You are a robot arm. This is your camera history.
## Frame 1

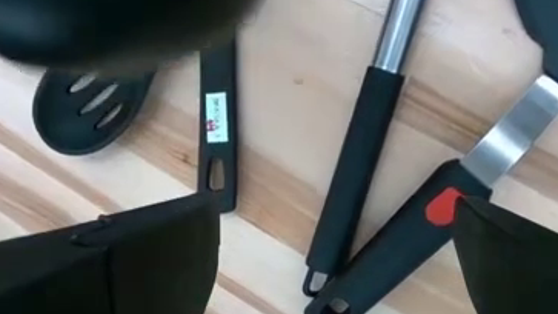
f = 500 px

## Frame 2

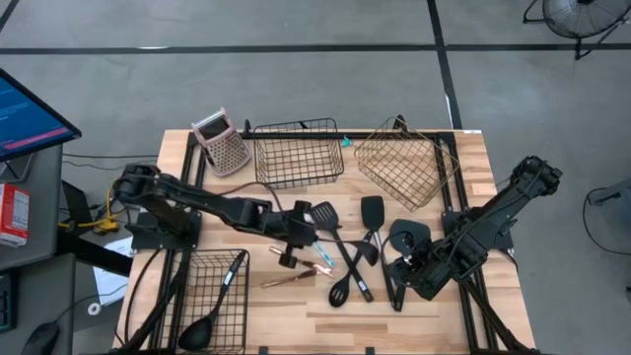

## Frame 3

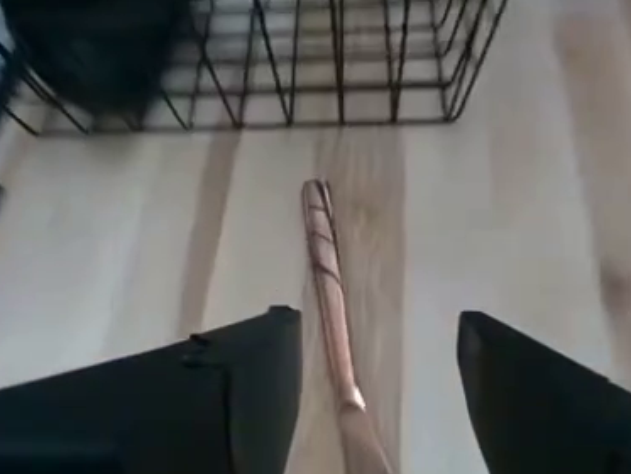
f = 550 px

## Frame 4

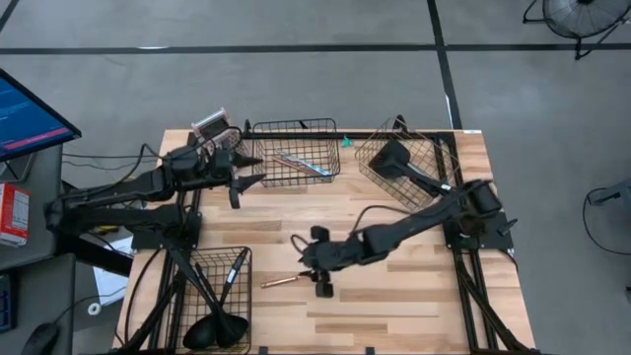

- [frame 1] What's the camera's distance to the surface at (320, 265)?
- 26.7 cm.
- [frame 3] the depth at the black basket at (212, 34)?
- 35.3 cm.
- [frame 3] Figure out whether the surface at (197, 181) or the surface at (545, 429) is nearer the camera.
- The surface at (545, 429).
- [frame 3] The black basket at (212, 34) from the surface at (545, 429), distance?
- 33.6 cm.
